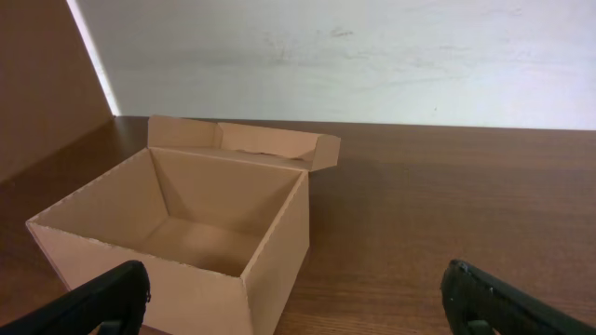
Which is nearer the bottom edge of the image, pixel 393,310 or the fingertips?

pixel 393,310

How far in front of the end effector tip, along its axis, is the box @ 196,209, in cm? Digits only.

23.3

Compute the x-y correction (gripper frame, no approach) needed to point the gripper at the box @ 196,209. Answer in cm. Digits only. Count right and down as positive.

-12.4, 13.3

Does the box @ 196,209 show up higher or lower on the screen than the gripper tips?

higher

